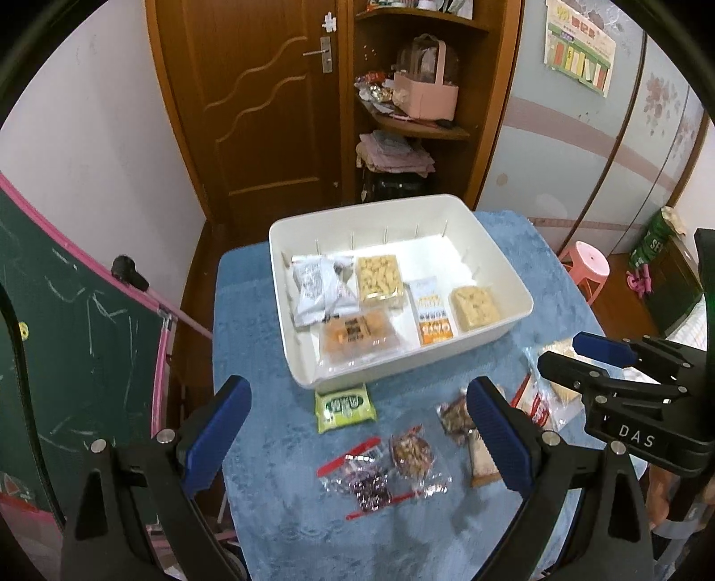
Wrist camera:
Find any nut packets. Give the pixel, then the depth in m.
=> (384, 469), 0.282 meters
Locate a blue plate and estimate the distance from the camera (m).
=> There isn't a blue plate in this view.
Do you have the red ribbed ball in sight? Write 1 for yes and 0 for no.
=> 0
